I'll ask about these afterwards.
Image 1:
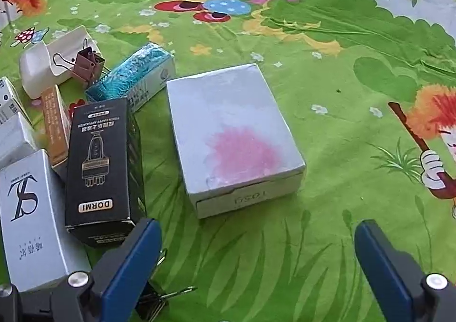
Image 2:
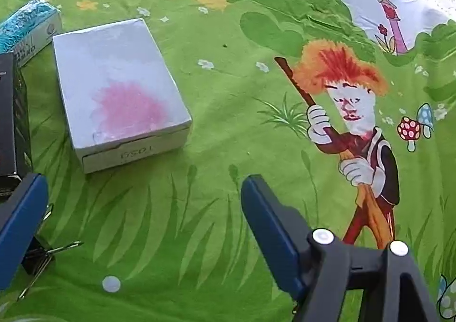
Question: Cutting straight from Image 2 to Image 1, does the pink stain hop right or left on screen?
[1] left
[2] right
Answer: [2]

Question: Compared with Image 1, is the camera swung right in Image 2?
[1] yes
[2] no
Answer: [1]

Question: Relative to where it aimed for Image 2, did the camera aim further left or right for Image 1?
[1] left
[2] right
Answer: [1]

